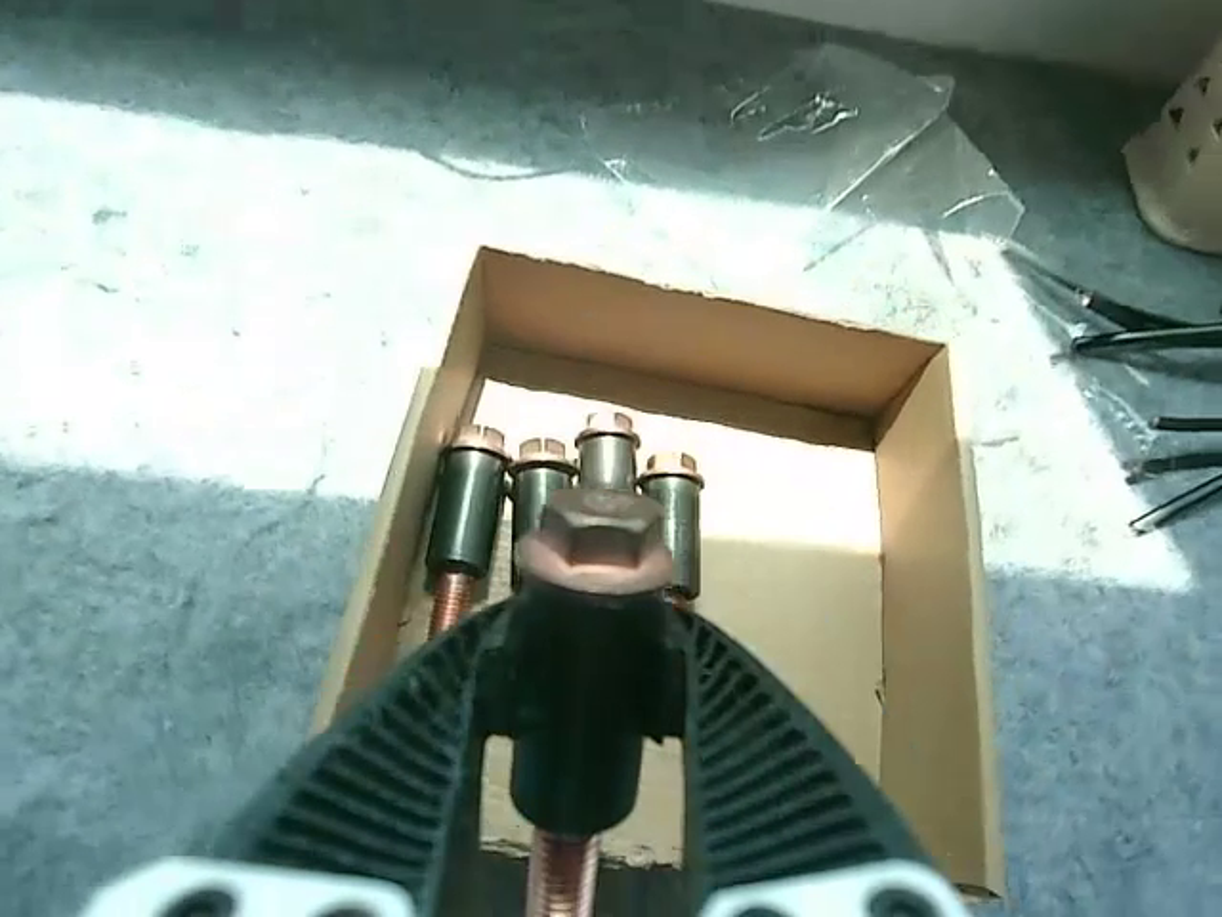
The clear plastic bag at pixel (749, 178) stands 4 cm high.
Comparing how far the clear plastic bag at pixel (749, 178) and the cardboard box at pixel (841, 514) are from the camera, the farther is the clear plastic bag.
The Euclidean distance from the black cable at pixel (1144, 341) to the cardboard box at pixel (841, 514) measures 15 cm.
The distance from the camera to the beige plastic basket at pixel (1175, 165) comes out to 37 cm.
